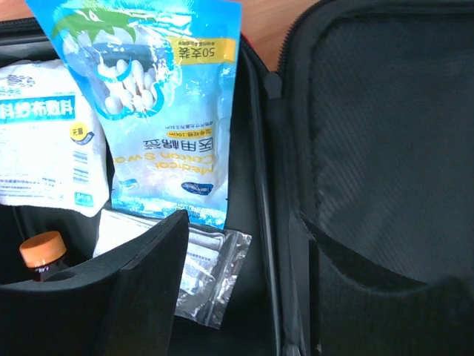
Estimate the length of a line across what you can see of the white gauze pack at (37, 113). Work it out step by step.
Real size ~ 10.5 cm
Edges: (32, 62), (48, 207)
Size in pixels = sqrt((48 - 32)**2 + (207 - 62)**2) = 146 px
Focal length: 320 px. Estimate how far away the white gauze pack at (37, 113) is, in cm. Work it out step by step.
Distance = focal length * real size / size in pixels = 320 * 10.5 / 146 = 23.0 cm
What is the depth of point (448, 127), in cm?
20.1
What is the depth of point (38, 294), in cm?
4.6
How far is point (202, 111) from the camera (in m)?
0.185
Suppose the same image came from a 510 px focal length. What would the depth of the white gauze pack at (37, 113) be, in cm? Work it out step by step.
Distance = focal length * real size / size in pixels = 510 * 10.5 / 146 = 36.7 cm
